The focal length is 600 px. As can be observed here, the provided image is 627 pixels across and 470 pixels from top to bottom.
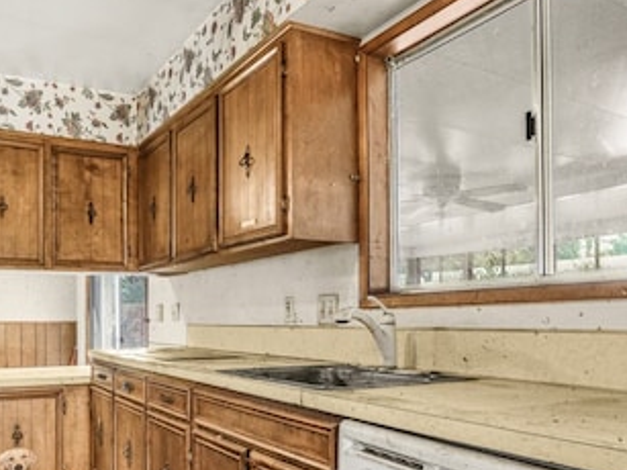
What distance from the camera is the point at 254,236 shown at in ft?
7.82

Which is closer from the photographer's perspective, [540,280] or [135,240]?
[540,280]

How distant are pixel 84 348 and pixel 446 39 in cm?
477

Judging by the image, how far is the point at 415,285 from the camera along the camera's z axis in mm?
2297

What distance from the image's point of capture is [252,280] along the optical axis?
300 cm

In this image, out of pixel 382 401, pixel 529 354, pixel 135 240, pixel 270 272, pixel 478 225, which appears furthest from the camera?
pixel 135 240

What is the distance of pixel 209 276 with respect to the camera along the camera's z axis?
341cm

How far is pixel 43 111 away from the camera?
138 inches

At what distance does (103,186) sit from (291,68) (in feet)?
5.92

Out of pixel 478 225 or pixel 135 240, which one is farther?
pixel 135 240

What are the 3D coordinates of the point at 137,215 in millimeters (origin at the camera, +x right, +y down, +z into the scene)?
(-1101, -116, 3628)

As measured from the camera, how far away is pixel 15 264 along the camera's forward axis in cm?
326

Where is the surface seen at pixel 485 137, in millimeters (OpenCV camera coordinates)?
(554, -309, 2182)

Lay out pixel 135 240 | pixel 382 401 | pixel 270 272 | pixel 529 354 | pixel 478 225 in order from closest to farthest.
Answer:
pixel 382 401
pixel 529 354
pixel 478 225
pixel 270 272
pixel 135 240

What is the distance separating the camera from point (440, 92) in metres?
2.33

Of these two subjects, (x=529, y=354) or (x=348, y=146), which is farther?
(x=348, y=146)

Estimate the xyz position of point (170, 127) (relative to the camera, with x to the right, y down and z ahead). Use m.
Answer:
(-0.78, -0.56, 3.21)

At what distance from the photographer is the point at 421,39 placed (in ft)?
7.49

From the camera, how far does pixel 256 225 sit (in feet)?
7.76

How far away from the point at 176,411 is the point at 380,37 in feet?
5.21

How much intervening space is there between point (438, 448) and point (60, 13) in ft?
8.34

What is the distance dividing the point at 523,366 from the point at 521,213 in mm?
507

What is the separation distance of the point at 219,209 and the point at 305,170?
59 centimetres
